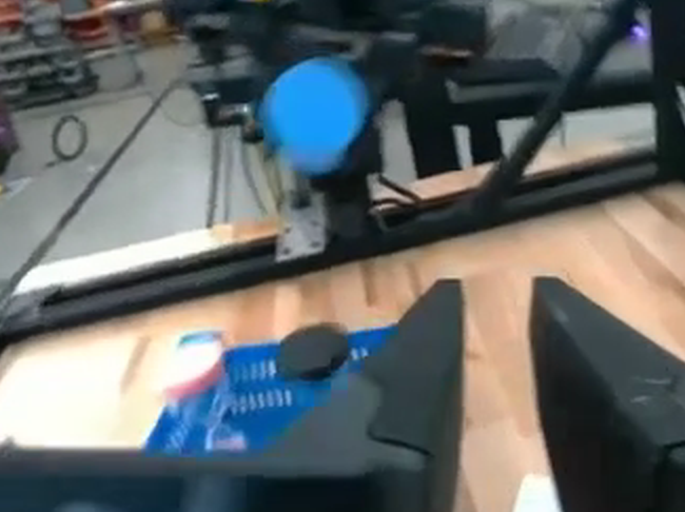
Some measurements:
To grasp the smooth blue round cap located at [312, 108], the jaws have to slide left.
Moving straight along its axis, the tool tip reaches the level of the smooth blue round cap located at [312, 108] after 24.3 centimeters.
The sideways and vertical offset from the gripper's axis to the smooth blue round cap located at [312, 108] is 7.5 centimeters left and 2.7 centimeters down.
